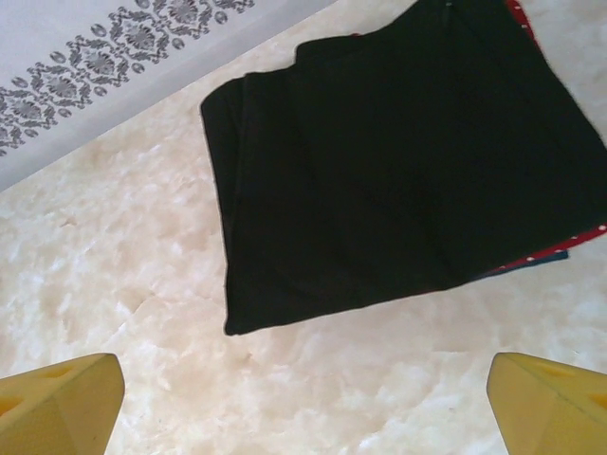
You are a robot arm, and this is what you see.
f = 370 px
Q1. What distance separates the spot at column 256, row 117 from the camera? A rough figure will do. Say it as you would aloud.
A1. Twenty-seven centimetres.

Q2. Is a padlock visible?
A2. No.

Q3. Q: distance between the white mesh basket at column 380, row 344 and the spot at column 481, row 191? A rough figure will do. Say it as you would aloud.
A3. Not visible.

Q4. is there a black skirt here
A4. Yes.

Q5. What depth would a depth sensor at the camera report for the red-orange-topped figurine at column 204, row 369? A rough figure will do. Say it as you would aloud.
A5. Not in frame.

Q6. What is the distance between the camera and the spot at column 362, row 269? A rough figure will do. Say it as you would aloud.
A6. Twenty-two centimetres.

